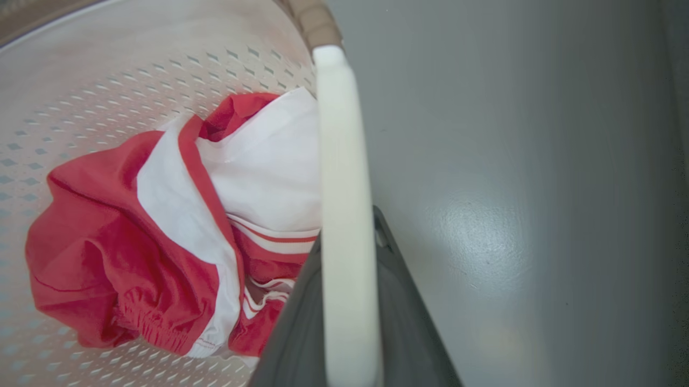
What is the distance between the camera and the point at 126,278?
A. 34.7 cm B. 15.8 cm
B

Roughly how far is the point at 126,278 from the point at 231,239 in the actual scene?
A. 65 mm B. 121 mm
A

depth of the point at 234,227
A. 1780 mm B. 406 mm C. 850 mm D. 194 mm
D

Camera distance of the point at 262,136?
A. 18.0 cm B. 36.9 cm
A

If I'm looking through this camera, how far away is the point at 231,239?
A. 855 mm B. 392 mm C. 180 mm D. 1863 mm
C

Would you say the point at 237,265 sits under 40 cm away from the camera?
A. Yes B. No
A

